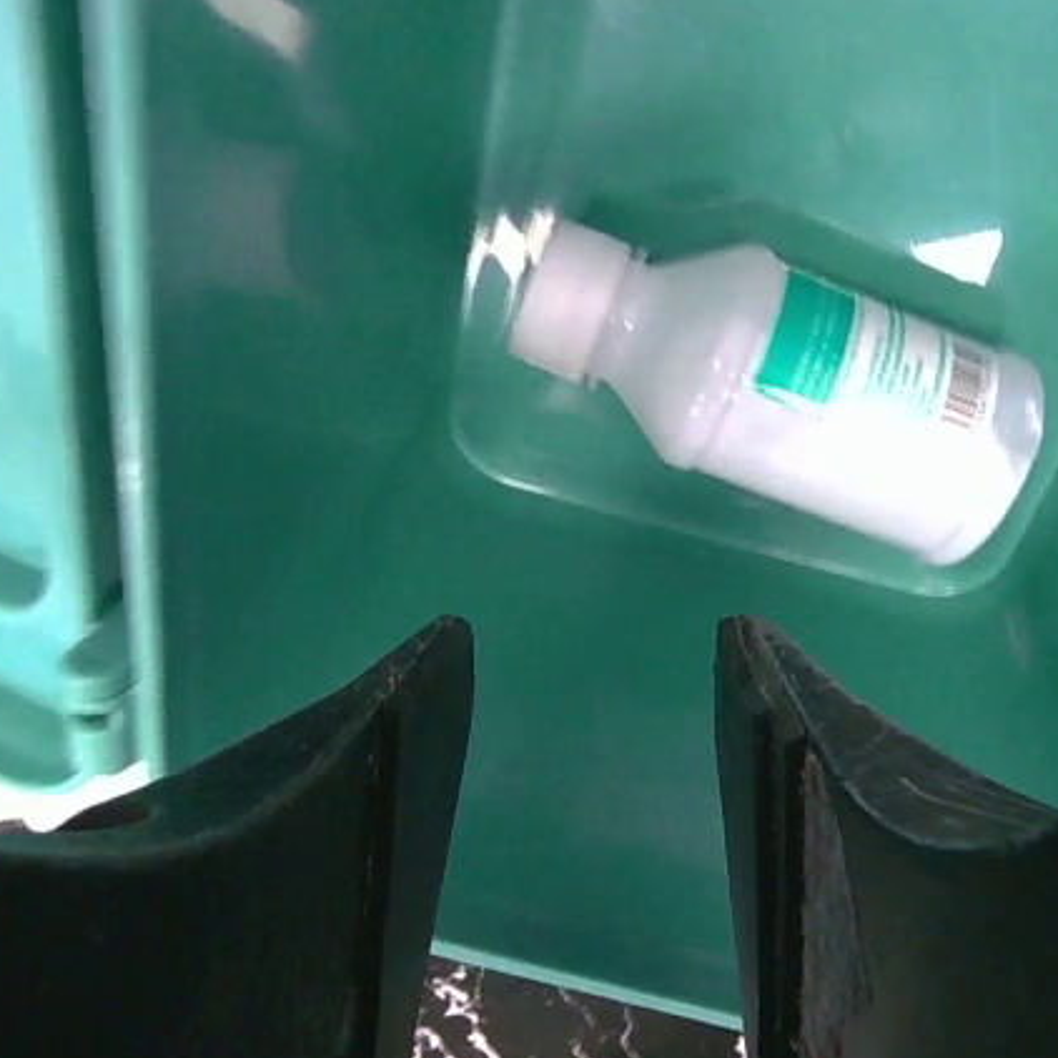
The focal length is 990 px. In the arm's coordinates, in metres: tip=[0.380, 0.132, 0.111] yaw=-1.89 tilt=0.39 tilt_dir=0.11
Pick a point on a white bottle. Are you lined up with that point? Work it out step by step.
White bottle: at (775, 382)
Going straight down, the gripper lands at: (650, 454)
Gap right in the image ≈ 0.024 m
Gap up in the image ≈ 0.015 m
Image right, in the arm's axes = (cos(yaw), sin(yaw)) = (cos(-1.89), sin(-1.89)) = (-0.314, -0.949)
Image up, in the arm's axes = (-sin(yaw), cos(yaw)) = (0.949, -0.314)
Move = gap right · image right + gap up · image up = 0.024 · (-0.314, -0.949) + 0.015 · (0.949, -0.314) = (0.007, -0.027) m
New position = tip + move = (0.380, 0.132) + (0.007, -0.027) = (0.387, 0.105) m
Length of the move = √(0.007² + (-0.027)²) = 0.028 m
Lined up (within 0.02 m)? 0.028 ≥ 0.02, so no
